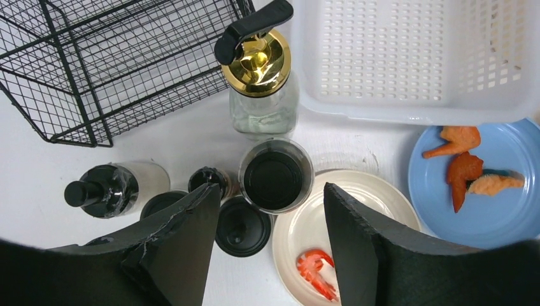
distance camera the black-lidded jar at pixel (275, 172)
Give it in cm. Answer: 14.3cm.
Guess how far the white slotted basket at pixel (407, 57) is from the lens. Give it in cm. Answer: 39.2cm.
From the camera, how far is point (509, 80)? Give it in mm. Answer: 306mm.
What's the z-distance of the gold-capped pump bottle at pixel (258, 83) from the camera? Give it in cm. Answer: 13.3cm.
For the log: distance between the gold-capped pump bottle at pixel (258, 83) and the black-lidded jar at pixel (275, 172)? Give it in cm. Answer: 4.5cm.
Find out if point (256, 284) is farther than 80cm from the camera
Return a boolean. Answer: False
